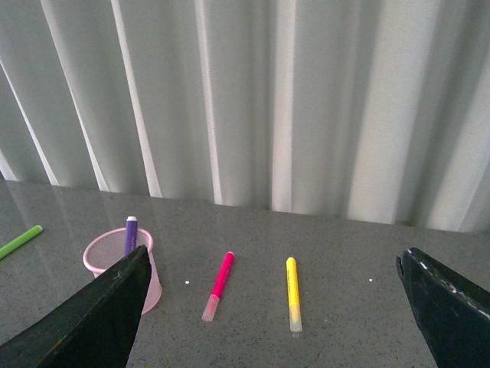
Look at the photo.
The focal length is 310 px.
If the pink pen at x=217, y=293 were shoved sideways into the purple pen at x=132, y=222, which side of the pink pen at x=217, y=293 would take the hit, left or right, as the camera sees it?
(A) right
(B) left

B

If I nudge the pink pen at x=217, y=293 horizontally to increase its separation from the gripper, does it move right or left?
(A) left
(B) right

A

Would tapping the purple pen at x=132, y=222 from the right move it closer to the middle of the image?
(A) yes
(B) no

B

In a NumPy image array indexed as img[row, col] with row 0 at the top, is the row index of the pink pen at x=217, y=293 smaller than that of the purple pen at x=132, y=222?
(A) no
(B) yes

A

